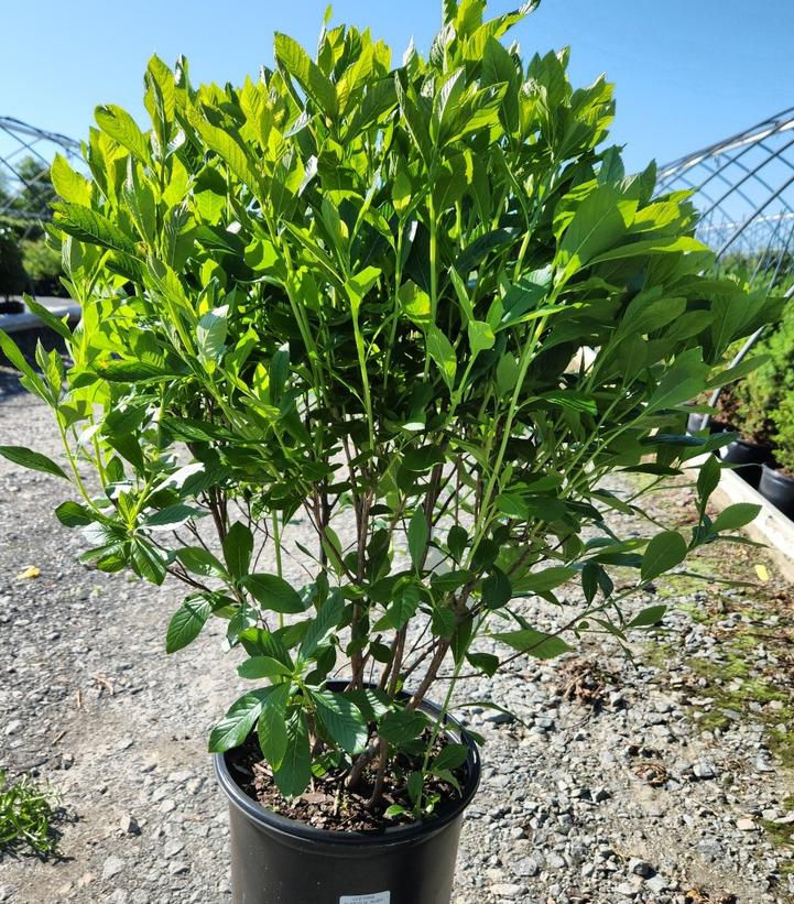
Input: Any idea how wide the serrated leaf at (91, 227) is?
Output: 1.1 inches
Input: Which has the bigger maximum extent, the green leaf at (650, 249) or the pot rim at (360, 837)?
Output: the pot rim
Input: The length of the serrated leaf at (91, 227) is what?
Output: 3.5 inches
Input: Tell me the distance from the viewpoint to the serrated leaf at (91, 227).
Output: 41.6 inches
